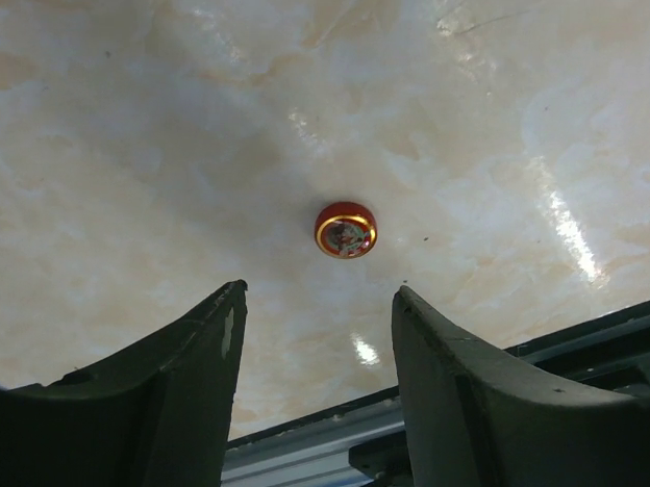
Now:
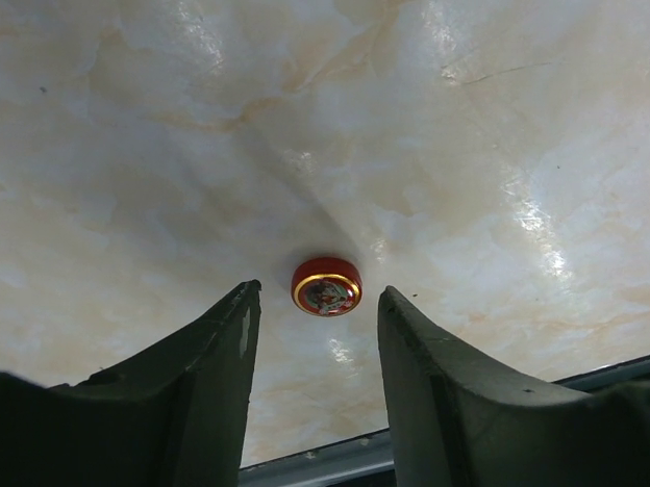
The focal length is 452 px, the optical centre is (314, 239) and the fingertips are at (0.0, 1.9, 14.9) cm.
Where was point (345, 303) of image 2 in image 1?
[362, 244]
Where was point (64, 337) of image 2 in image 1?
[117, 287]
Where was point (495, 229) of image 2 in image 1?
[494, 170]
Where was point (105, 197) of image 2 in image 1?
[154, 150]
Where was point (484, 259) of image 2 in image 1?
[487, 201]
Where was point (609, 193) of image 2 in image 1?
[596, 131]
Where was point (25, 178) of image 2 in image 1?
[89, 135]
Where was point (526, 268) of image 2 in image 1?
[526, 210]
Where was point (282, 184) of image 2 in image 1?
[305, 133]
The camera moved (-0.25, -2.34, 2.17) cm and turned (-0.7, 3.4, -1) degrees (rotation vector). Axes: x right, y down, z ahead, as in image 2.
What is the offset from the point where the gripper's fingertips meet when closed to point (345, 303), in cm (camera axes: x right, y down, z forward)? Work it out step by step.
Same point in image 1: (362, 244)
Lens distortion: small
With the camera's turn undone = (362, 244) rotated by (0.7, -3.4, 1) degrees = (335, 239)
Disparity in y = 239 - 303 = -64 px
Pixels from centre = 239 - 239 = 0 px
Depth = (focal length * move down - pixels from centre * move ahead) / disparity = (452 * (-2.34) - 0 * 2.17) / (-64) = (-1057.68 - 0) / (-64) = -1057.68 / (-64) = 16.5 cm
Right of the camera = (x - centre x) * depth / focal length = (345 - 314) * 16.5 / 452 = 1.1 cm
Down from the camera = (y - centre y) * depth / focal length = (303 - 239) * 16.5 / 452 = 2.3 cm
From the fingertips = (right, down, depth) - fingertips = (1.1, 2.3, 16.5) - (0.0, 1.9, 14.9) = (1.1, 0.4, 1.6) cm
Between the fingers? maybe
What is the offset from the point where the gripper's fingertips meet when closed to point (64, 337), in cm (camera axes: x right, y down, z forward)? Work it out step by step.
Same point in image 1: (117, 287)
Lens distortion: small
With the camera's turn undone = (117, 287) rotated by (0.7, -3.4, 1) degrees = (84, 279)
Disparity in y = 279 - 337 = -58 px
Pixels from centre = 279 - 239 = 40 px
Depth = (focal length * move down - pixels from centre * move ahead) / disparity = (452 * (-2.34) - 40 * 2.17) / (-58) = (-1057.68 - 86.8) / (-58) = -1144.48 / (-58) = 19.7 cm
Right of the camera ~ -11.0 cm
Down from the camera ~ 4.4 cm
From the fingertips = (right, down, depth) - fingertips = (-11.0, 4.4, 19.7) - (0.0, 1.9, 14.9) = (-11.0, 2.5, 4.8) cm
Between the fingers? no
